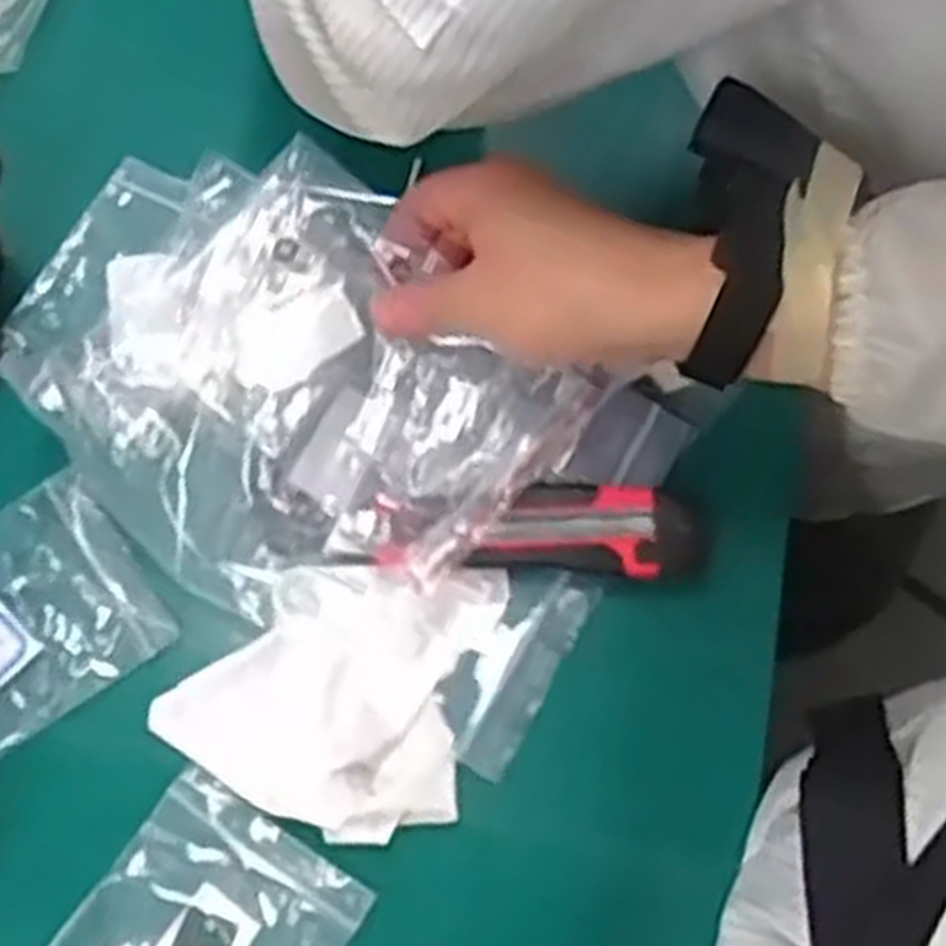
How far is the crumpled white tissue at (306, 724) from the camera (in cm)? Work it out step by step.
Edge pixels: (148, 728), (504, 582)
Physical span: about 15.8 cm
Span in the image = sqrt((504 - 148)^2 + (728 - 582)^2) = 385 px
Focal length: about 1330 px
Distance = focal length * physical span / span in the image = 1330 * 15.8 / 385 = 54.6 cm
